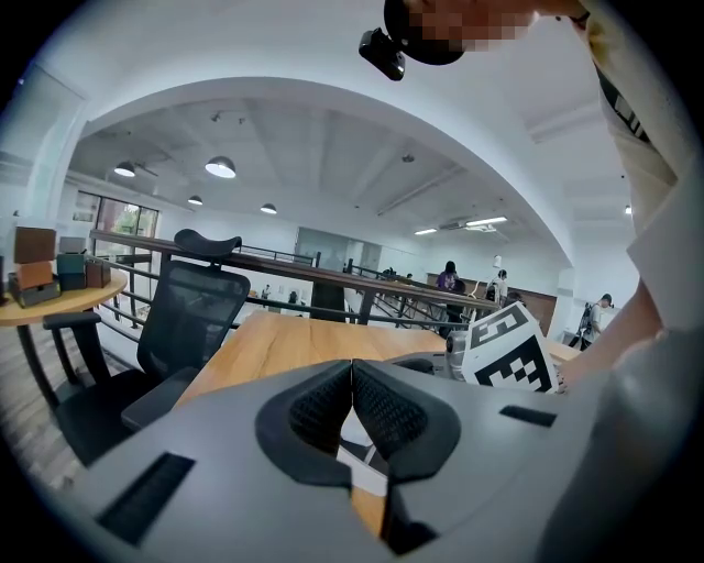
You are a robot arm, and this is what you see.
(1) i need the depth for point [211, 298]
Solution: The depth is 0.60 m.
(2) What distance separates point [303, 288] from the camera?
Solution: Somewhere near 5.03 m.
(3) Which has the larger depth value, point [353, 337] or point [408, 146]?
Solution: The farther one is point [408, 146].
